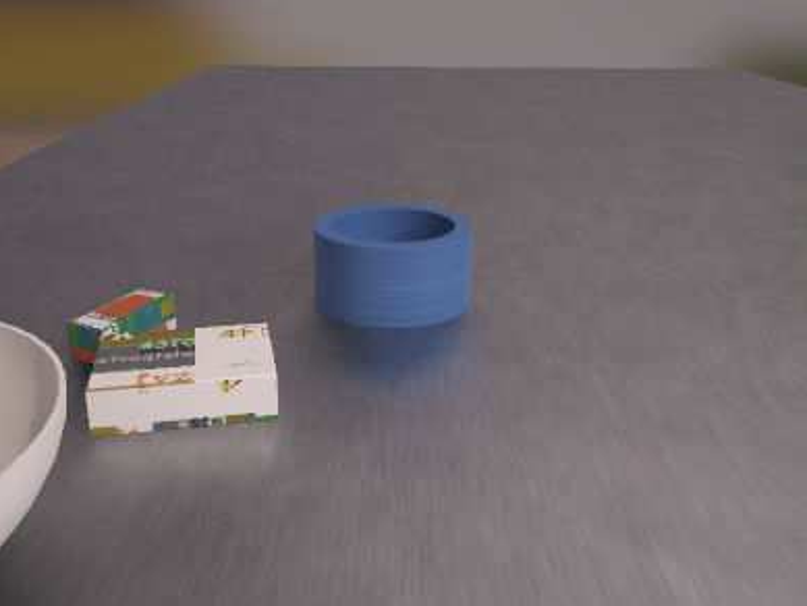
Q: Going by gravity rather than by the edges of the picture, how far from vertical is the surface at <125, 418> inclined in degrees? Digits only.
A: 0
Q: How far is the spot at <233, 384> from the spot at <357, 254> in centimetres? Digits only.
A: 13
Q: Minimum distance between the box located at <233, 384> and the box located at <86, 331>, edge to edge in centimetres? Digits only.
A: 1
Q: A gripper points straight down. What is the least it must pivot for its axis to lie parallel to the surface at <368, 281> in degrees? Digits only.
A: 0
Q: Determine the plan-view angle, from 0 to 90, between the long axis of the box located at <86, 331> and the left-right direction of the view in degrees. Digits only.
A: 66
